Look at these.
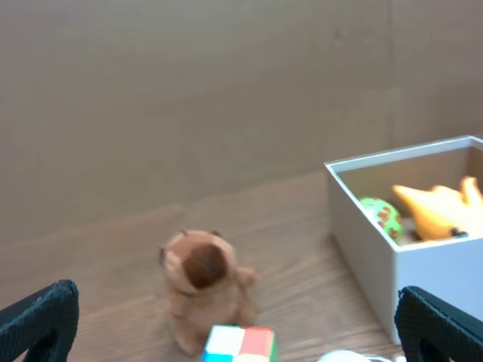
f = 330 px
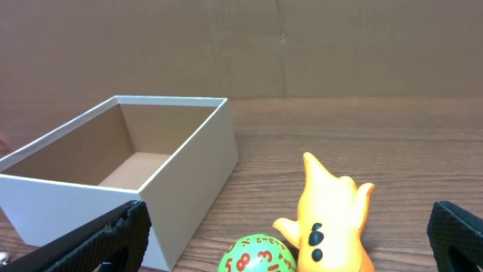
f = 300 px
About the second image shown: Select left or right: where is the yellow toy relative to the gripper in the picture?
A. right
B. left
A. right
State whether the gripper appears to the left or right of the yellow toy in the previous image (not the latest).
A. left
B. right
A. left
